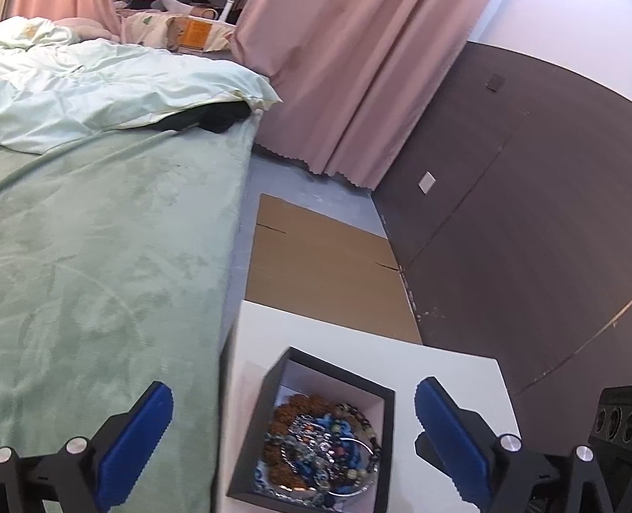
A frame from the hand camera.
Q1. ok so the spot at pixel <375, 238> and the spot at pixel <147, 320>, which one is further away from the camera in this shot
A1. The spot at pixel <375, 238>

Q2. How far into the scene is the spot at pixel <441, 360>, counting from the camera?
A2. 39 centimetres

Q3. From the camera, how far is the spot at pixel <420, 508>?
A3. 22 centimetres

